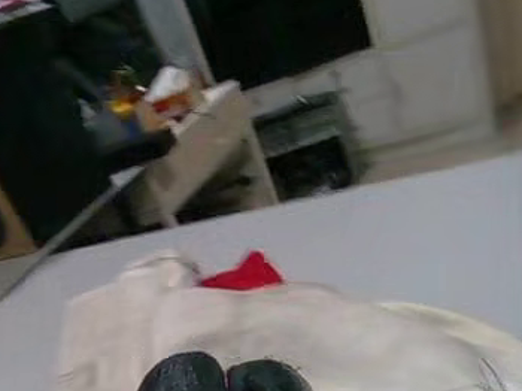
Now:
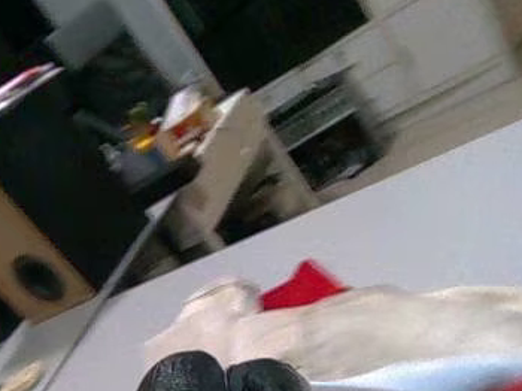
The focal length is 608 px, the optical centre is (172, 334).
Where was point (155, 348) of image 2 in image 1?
[80, 308]
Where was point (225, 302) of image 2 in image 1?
[164, 275]
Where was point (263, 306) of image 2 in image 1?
[199, 285]
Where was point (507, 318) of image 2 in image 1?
[444, 339]
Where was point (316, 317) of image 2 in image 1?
[251, 304]
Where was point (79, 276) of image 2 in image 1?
[24, 227]
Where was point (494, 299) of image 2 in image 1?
[434, 320]
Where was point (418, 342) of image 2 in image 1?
[349, 346]
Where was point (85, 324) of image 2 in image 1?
[19, 276]
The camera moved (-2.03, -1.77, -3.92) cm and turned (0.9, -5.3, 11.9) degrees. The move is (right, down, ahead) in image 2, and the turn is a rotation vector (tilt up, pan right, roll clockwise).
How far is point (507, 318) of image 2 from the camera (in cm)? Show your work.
In image 1: (444, 339)
Lens distortion: small
Without the rotation = (444, 339) rotated by (-0.9, 5.3, -11.9) degrees = (510, 284)
Shift in y = 284 - 318 = -34 px
Pixels from centre = 284 - 334 = -50 px
Depth = (focal length * move down - pixels from centre * move ahead) / shift = (608 * (-1.77) - (-50) * (-3.92)) / (-34) = (-1076.16 - 196) / (-34) = -1272.16 / (-34) = 37.4 cm
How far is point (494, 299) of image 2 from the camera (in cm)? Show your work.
In image 1: (434, 320)
Lens distortion: small
Without the rotation = (434, 320) rotated by (-0.9, 5.3, -11.9) degrees = (495, 267)
Shift in y = 267 - 299 = -32 px
Pixels from centre = 267 - 334 = -67 px
Depth = (focal length * move down - pixels from centre * move ahead) / shift = (608 * (-1.77) - (-67) * (-3.92)) / (-32) = (-1076.16 - 262.64) / (-32) = -1338.8 / (-32) = 41.8 cm
